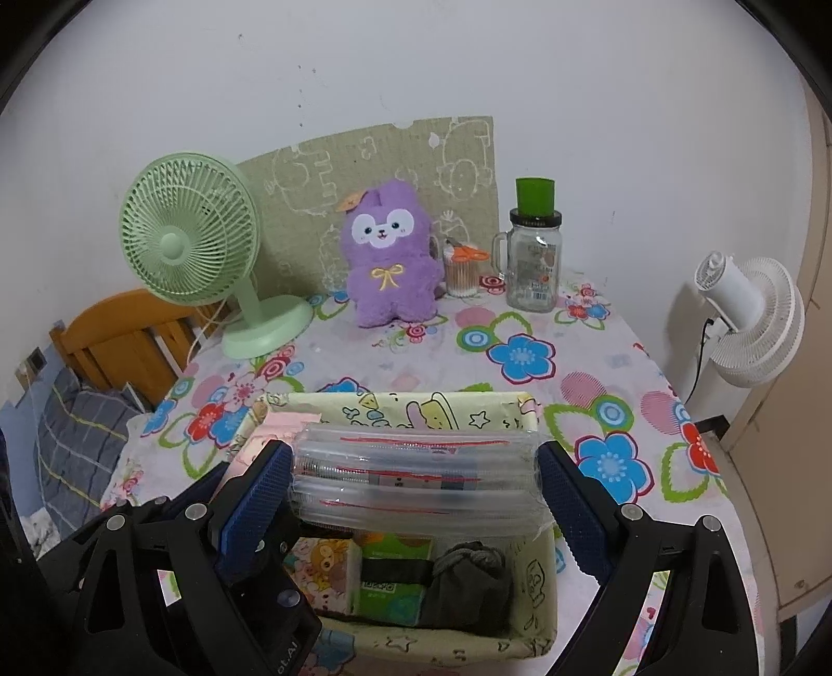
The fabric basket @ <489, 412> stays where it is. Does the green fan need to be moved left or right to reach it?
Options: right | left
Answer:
right
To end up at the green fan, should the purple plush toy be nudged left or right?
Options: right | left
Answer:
left
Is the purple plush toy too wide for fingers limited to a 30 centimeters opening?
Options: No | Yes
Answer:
No
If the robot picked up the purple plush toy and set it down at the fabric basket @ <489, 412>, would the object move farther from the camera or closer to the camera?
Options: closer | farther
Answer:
closer
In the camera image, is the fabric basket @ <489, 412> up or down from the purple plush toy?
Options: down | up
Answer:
down
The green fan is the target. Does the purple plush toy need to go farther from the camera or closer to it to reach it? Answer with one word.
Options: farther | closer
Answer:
closer
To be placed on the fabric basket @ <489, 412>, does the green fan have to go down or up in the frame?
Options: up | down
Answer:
down
